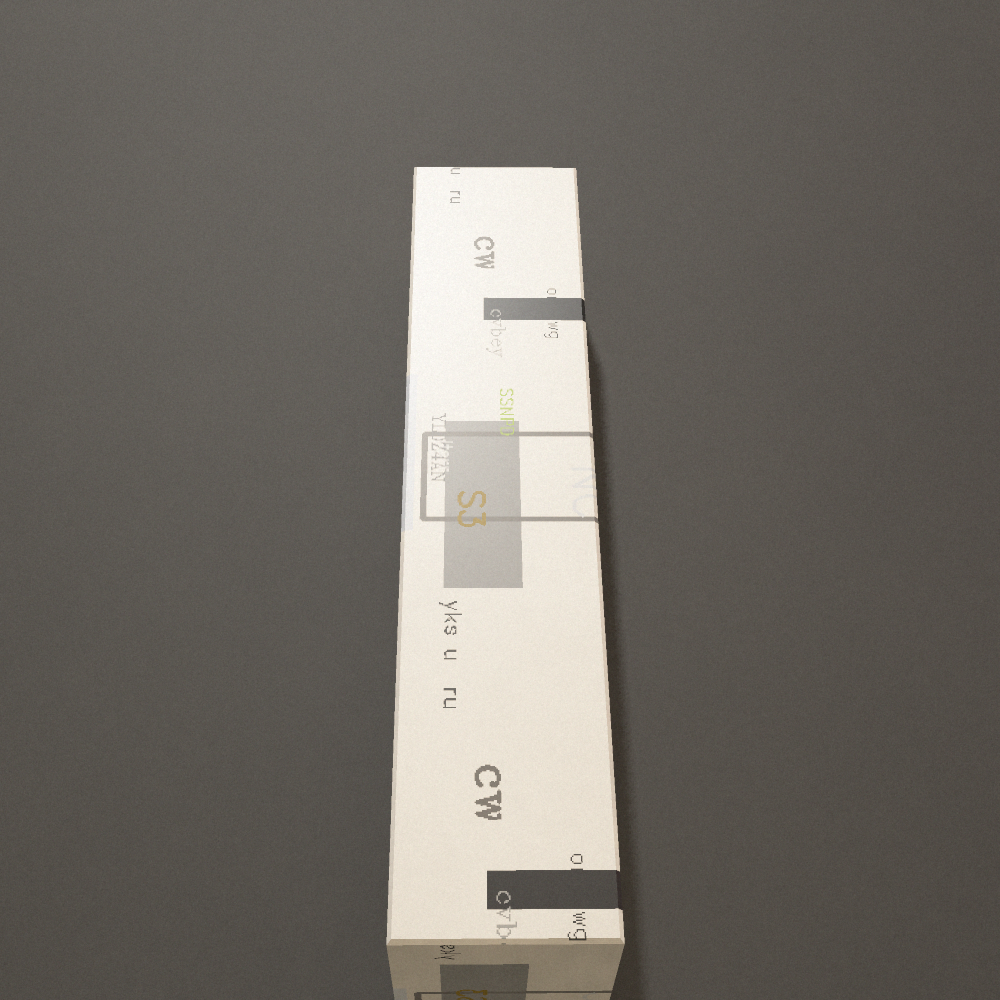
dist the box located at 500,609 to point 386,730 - 0.05 m.
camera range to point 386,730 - 0.31 m.
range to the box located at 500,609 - 0.28 m.
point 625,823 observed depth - 0.30 m.
